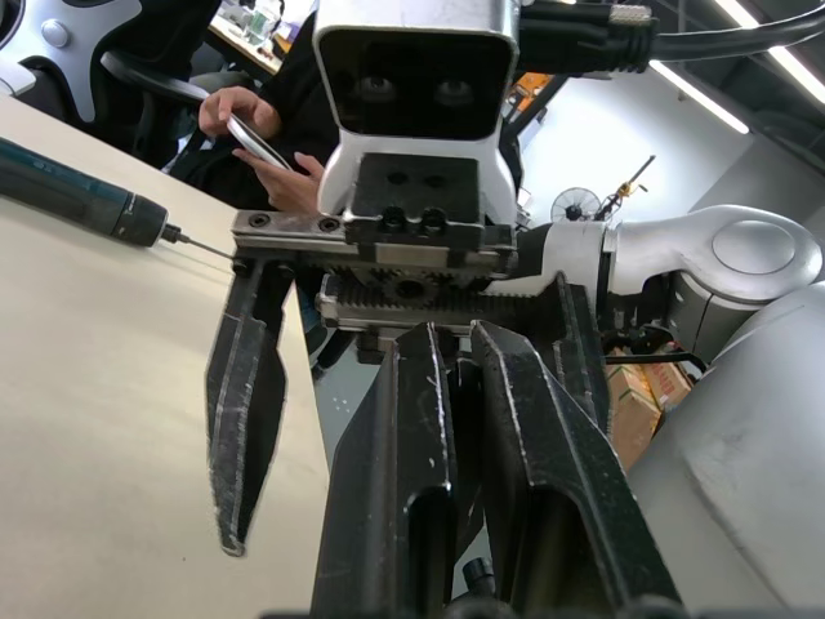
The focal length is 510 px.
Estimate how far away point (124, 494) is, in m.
0.250
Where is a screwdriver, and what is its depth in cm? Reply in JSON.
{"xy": [39, 181], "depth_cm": 37.1}
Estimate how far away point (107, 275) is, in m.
0.385
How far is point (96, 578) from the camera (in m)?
0.213
